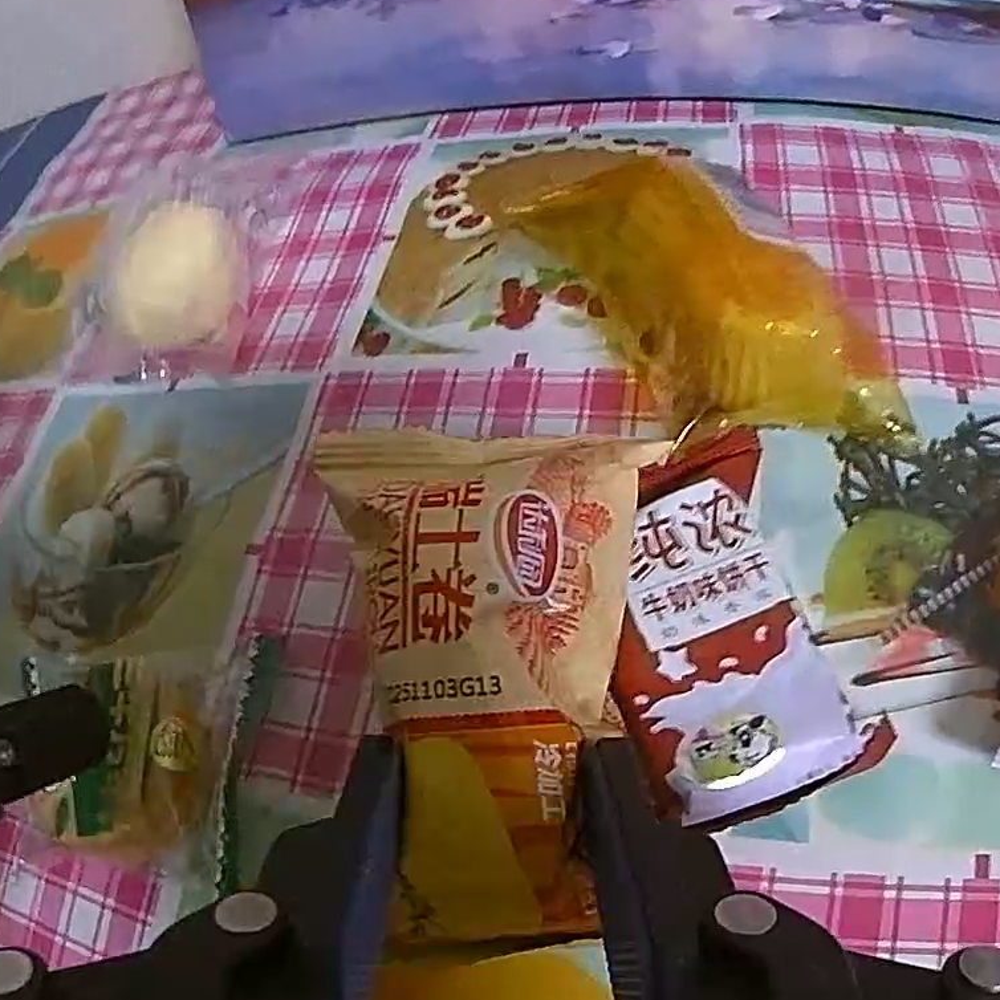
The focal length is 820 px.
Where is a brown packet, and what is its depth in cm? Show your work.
Pixel: (495, 551)
Opposite edges: (490, 440), (490, 939)
Size in the image = 939 - 440 = 499 px
True size ≈ 7.8 cm
Distance from the camera = focal length × true size / size in the image = 820 × 7.8 / 499 = 12.8 cm
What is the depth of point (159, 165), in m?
0.357
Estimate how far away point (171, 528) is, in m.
0.232
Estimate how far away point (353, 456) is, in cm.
13.9
